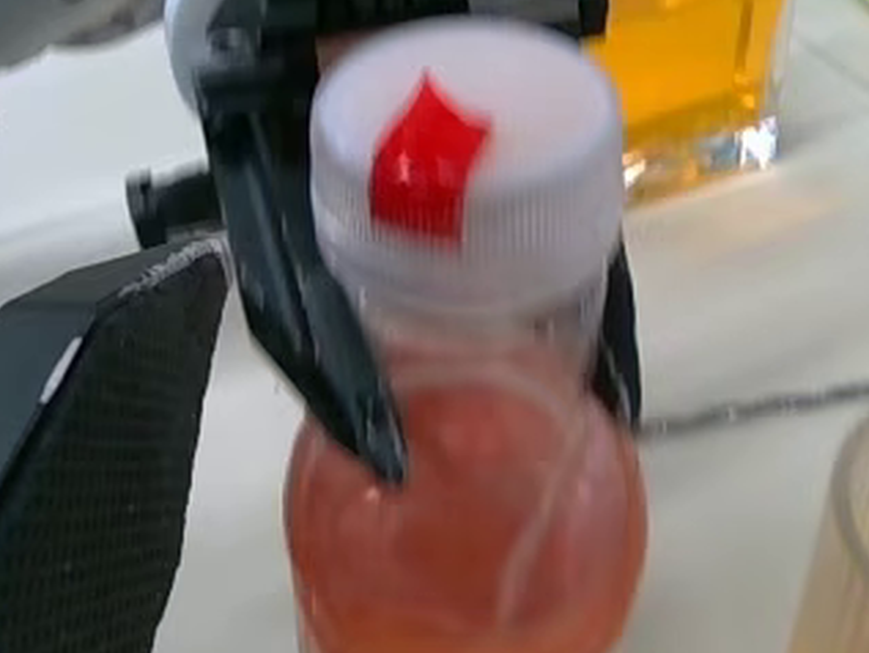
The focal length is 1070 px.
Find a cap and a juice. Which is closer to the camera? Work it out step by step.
Cap: pixel (470, 135), depth ≈ 11.0 cm
Juice: pixel (689, 48), depth ≈ 38.7 cm
Comparison: 11.0 < 38.7
Closer to the camera: cap
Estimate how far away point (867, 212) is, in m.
0.413
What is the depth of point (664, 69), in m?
0.387
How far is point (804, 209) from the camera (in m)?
0.415
